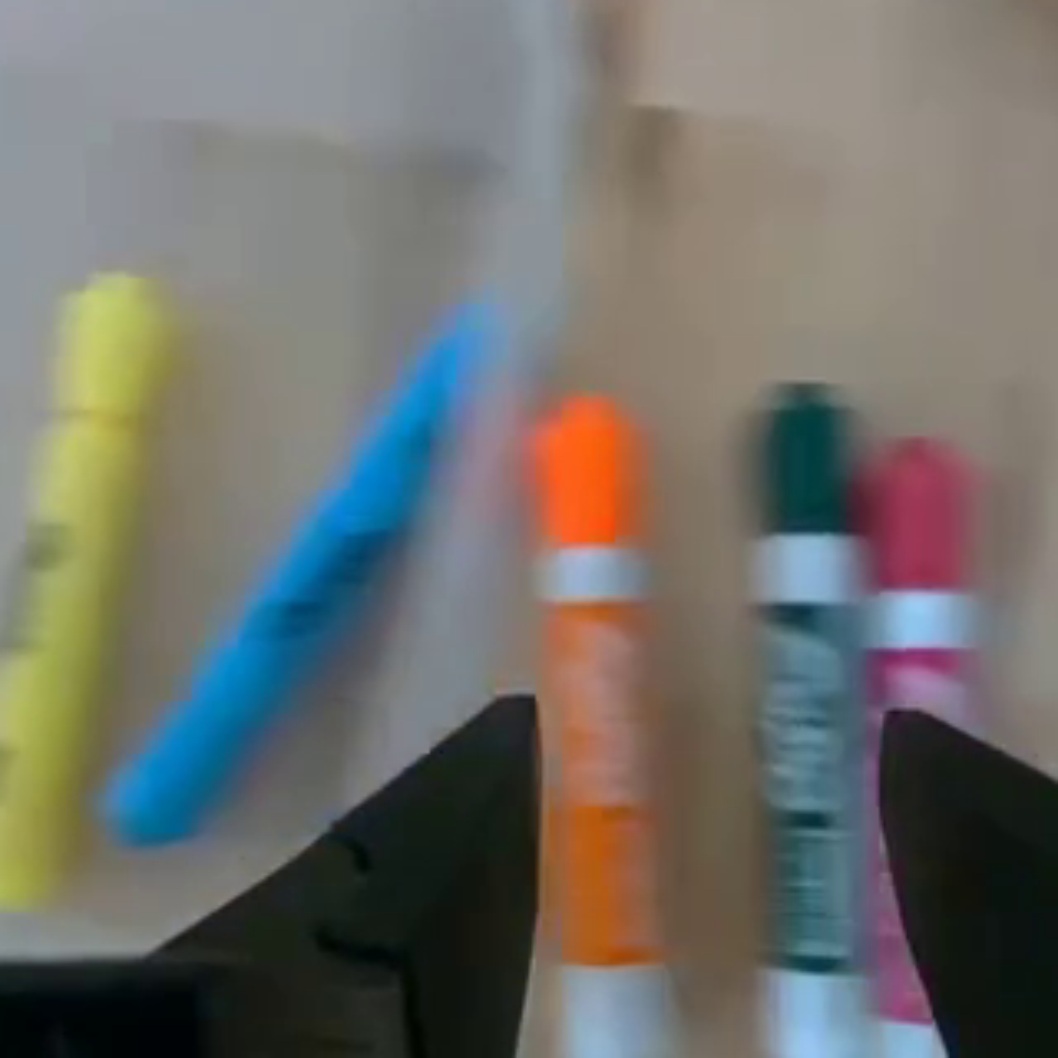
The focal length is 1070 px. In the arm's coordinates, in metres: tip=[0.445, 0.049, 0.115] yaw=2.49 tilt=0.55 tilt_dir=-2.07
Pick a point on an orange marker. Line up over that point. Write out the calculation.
Orange marker: at (619, 1003)
Spot straight below the gripper: (728, 762)
Error right in the image ≈ -0.020 m
Error up in the image ≈ -0.042 m
Image right, in the arm's axes = (cos(yaw), sin(yaw)) = (cos(2.49), sin(2.49)) = (-0.795, 0.606)
Image up, in the arm's axes = (-sin(yaw), cos(yaw)) = (-0.606, -0.795)
Move = error right × image right + error up × image up = -0.020 × (-0.795, 0.606) + (-0.042) × (-0.606, -0.795) = (0.041, 0.021) m
Target = tip + move = (0.445, 0.049) + (0.041, 0.021) = (0.486, 0.070) m
Length of the move = √(0.041² + 0.021²) = 0.046 m
Lined up before moving (within 0.02 m)? 0.046 ≥ 0.02, so no
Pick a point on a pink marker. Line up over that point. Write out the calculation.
Pink marker: at (920, 636)
Spot straight below the gripper: (728, 762)
Error right in the image ≈ 0.034 m
Error up in the image ≈ 0.021 m
Image right, in the arm's axes = (cos(yaw), sin(yaw)) = (cos(2.49), sin(2.49)) = (-0.795, 0.606)
Image up, in the arm's axes = (-sin(yaw), cos(yaw)) = (-0.606, -0.795)
Move = error right × image right + error up × image up = 0.034 × (-0.795, 0.606) + 0.021 × (-0.606, -0.795) = (-0.040, 0.004) m
Target = tip + move = (0.445, 0.049) + (-0.040, 0.004) = (0.405, 0.053) m
Length of the move = √((-0.040)² + 0.004²) = 0.040 m
Lined up before moving (within 0.02 m)? 0.040 ≥ 0.02, so no
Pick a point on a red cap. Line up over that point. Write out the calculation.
Red cap: at (920, 487)
Spot straight below the gripper: (728, 762)
Error right in the image ≈ 0.036 m
Error up in the image ≈ 0.047 m
Image right, in the arm's axes = (cos(yaw), sin(yaw)) = (cos(2.49), sin(2.49)) = (-0.795, 0.606)
Image up, in the arm's axes = (-sin(yaw), cos(yaw)) = (-0.606, -0.795)
Move = error right × image right + error up × image up = 0.036 × (-0.795, 0.606) + 0.047 × (-0.606, -0.795) = (-0.057, -0.016) m
Target = tip + move = (0.445, 0.049) + (-0.057, -0.016) = (0.388, 0.033) m
Length of the move = √((-0.057)² + (-0.016)²) = 0.059 m
Lined up before moving (within 0.02 m)? 0.059 ≥ 0.02, so no
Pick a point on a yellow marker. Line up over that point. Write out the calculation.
Yellow marker: at (24, 808)
Spot straight below the gripper: (728, 762)
Error right in the image ≈ -0.130 m
Error up in the image ≈ -0.007 m
Image right, in the arm's axes = (cos(yaw), sin(yaw)) = (cos(2.49), sin(2.49)) = (-0.795, 0.606)
Image up, in the arm's axes = (-sin(yaw), cos(yaw)) = (-0.606, -0.795)
Move = error right × image right + error up × image up = -0.130 × (-0.795, 0.606) + (-0.007) × (-0.606, -0.795) = (0.108, -0.073) m
Target = tip + move = (0.445, 0.049) + (0.108, -0.073) = (0.553, -0.024) m
Length of the move = √(0.108² + (-0.073)²) = 0.130 m
Lined up before moving (within 0.02 m)? 0.130 ≥ 0.02, so no
